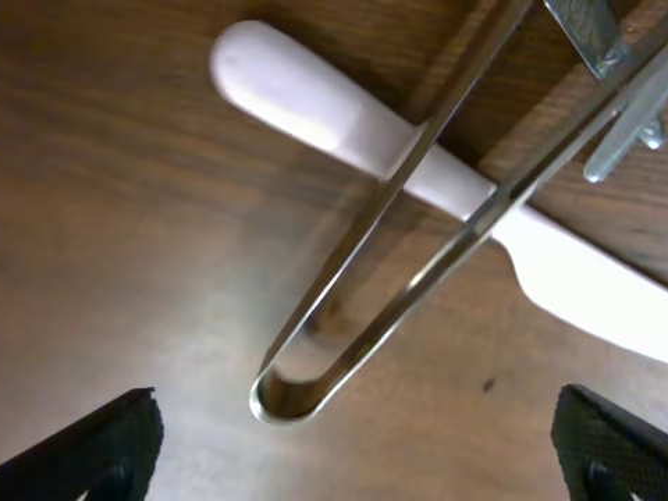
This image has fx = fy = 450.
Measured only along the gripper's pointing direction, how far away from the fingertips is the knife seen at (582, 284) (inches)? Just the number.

1.6

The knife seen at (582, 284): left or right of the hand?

right

